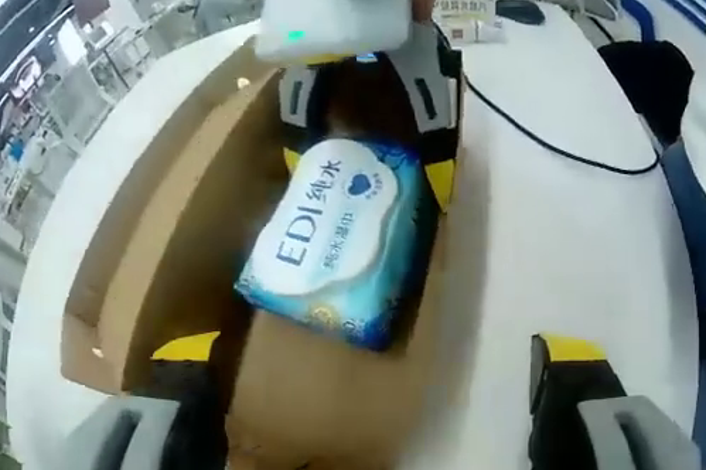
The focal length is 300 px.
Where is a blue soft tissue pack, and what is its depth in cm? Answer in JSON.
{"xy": [338, 252], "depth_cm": 15.6}
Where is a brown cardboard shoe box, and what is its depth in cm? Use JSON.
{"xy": [323, 409], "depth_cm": 16.3}
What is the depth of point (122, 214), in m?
0.22
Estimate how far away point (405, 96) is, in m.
0.18
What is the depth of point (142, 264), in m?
0.16
